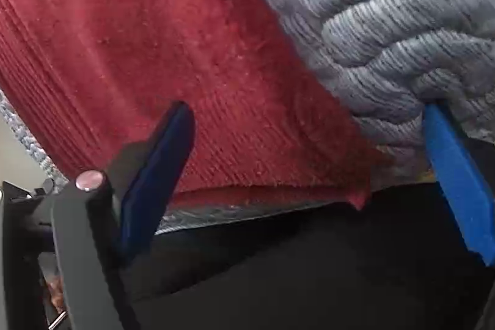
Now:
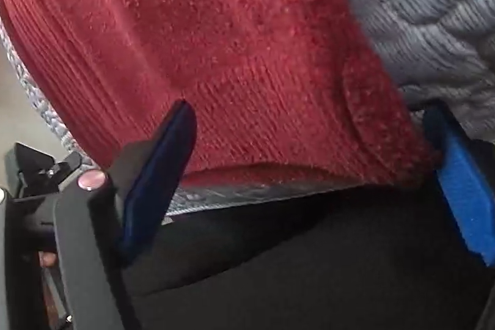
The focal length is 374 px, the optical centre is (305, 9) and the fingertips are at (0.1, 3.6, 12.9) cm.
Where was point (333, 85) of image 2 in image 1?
[287, 115]
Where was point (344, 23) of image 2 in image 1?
[286, 68]
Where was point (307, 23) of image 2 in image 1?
[257, 66]
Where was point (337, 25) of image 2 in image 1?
[284, 66]
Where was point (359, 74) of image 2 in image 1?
[308, 106]
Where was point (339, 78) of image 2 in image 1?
[292, 110]
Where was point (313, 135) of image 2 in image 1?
[275, 158]
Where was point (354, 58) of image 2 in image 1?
[302, 93]
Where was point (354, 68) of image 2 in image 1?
[303, 102]
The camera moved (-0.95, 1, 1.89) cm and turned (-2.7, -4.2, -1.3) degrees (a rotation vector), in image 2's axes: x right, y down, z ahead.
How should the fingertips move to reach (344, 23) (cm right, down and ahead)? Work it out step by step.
Same point in image 1: (286, 68)
Lens distortion: small
Without the rotation = (286, 68) rotated by (2.7, 4.2, 1.3) degrees = (312, 50)
Shift in x = 312 - 344 = -32 px
Pixels from centre = 312 - 305 = 7 px
Depth = (focal length × move right - pixels from centre × move ahead) / shift = (374 × (-0.95) - 7 × 1.89) / (-32) = (-355.3 - 13.23) / (-32) = -368.53 / (-32) = 11.5 cm
Right of the camera = (x - centre x) × depth / focal length = (344 - 305) × 11.5 / 374 = 1.2 cm
Down from the camera = (y - centre y) × depth / focal length = (23 - 9) × 11.5 / 374 = 0.4 cm
Offset = (right, down, depth) - fingertips = (1.2, 0.4, 11.5) - (0.1, 3.6, 12.9) = (1.1, -3.2, -1.4) cm
Is that point where the fingertips would close? no
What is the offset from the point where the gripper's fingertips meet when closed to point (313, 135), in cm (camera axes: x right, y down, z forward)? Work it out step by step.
Same point in image 1: (275, 158)
Lens distortion: too large to triangulate
Estimated depth ≈ 12.4 cm
Right of the camera ≈ 0.3 cm
Down from the camera ≈ 4.4 cm
Offset = (right, down, depth) - fingertips = (0.3, 4.4, 12.4) - (0.1, 3.6, 12.9) = (0.2, 0.8, -0.5) cm
Is that point where the fingertips would close? yes
